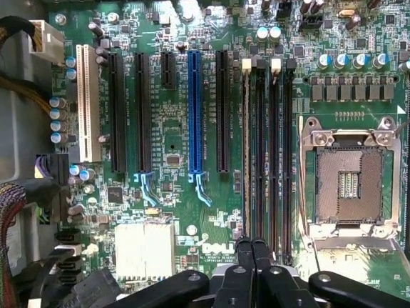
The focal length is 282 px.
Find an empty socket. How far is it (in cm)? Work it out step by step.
Pixel: (349, 181)
Edge pixels: (349, 148), (349, 222)
Span in pixels = 222 - 148 = 74 px
Actual span ≈ 5.6 cm
Distance = focal length * actual span / span in pixels = 282 * 5.6 / 74 = 21.3 cm
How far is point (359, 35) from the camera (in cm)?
20.8
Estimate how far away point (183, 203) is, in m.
0.222
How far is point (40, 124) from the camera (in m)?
0.214
